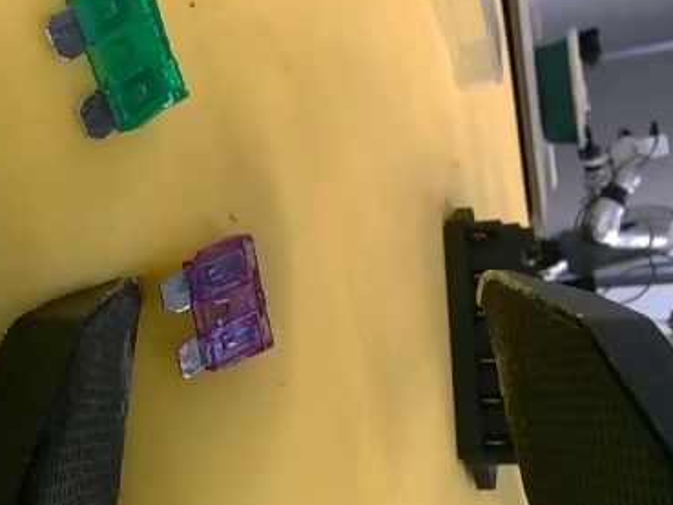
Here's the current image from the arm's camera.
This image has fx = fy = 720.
**Question:** What's the distance from my viewpoint to the surface at x=325, y=453, in inches?
**Answer:** 5.6 inches

**Question:** What's farther from the viewpoint: the surface at x=358, y=168 or the surface at x=637, y=385?
**Answer:** The surface at x=358, y=168

**Question:** From the camera, how far is the surface at x=41, y=217, in inches?
**Answer:** 2.9 inches

**Question:** checking depth order, the surface at x=504, y=309 or the surface at x=347, y=323 nearer the camera?
**Answer:** The surface at x=504, y=309

